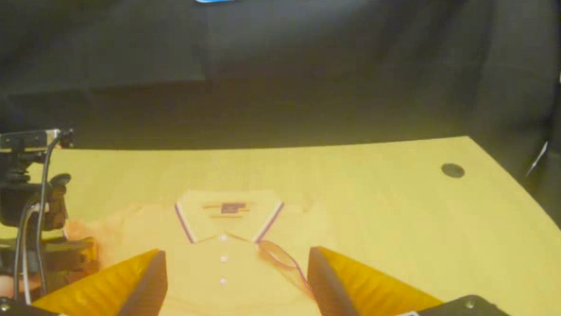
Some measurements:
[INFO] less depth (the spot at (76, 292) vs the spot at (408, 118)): spot at (76, 292)
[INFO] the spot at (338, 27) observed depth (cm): 53.4
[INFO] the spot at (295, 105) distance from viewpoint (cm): 62.4
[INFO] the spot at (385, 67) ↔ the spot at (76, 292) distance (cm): 64.3
